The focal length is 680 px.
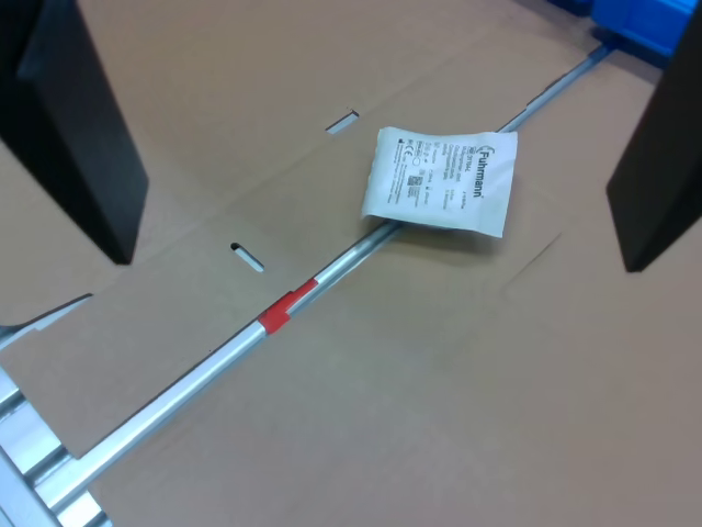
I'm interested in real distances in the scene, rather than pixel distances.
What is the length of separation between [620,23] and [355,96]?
205 mm

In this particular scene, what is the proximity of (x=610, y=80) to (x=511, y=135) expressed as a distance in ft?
0.469

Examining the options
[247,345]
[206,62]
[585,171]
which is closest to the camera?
[247,345]

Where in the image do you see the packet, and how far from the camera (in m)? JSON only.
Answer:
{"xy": [441, 181], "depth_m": 0.400}

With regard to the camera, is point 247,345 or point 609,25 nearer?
point 247,345

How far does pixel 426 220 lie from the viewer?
0.387 m

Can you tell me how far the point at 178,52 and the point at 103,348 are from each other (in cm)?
25.3

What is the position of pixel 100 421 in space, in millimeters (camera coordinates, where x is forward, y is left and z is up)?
(333, 124, -78)

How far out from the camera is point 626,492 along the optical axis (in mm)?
321

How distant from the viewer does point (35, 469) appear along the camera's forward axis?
31.9cm

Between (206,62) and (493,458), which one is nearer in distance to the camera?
(493,458)

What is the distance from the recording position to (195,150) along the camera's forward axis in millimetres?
448

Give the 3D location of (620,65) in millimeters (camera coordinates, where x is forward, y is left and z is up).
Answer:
(517, -201, 149)

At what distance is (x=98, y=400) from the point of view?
1.115 feet

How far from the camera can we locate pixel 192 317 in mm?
371

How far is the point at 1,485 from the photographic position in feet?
1.028

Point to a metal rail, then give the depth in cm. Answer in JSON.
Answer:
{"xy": [330, 276], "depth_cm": 39.2}

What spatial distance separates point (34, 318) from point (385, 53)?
31.1 cm

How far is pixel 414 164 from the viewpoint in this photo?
1.352ft
